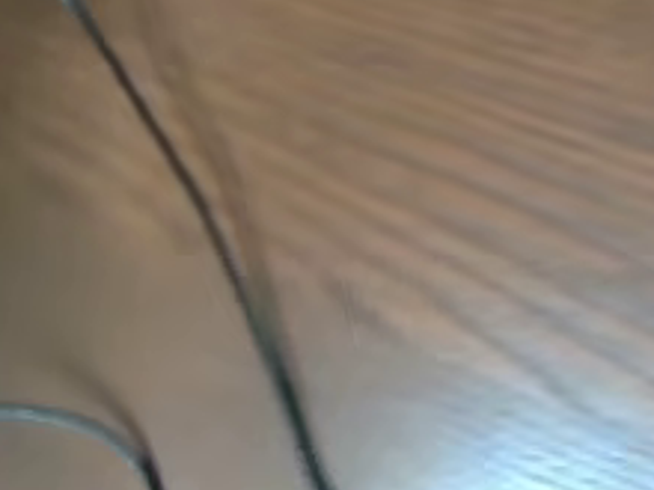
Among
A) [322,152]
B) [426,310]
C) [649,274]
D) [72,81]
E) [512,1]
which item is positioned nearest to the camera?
[649,274]

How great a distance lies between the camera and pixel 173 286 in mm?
417

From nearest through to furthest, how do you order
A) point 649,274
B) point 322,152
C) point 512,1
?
1. point 649,274
2. point 512,1
3. point 322,152

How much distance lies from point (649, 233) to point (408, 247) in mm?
89

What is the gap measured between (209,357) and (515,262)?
142mm

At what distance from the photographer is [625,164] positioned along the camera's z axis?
1.010 ft

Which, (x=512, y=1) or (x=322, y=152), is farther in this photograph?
(x=322, y=152)

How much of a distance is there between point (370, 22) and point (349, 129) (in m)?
0.041

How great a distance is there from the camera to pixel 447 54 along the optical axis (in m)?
0.343

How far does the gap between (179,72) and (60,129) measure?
0.074 m

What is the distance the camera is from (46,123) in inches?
18.01

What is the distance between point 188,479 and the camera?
415 millimetres

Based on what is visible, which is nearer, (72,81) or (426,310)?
(426,310)

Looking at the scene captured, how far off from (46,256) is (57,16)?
110mm

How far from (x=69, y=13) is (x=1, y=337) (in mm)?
156

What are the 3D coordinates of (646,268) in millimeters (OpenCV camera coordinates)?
(104, 8, 305)

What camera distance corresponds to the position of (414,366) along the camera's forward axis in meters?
0.353

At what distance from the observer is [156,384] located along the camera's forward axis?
423 millimetres

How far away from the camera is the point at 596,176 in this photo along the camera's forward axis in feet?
1.029

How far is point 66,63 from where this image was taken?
1.474 feet

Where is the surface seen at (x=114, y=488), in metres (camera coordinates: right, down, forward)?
(-0.091, 0.106, 0.438)

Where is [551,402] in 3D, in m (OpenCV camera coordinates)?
(0.077, 0.053, 0.324)
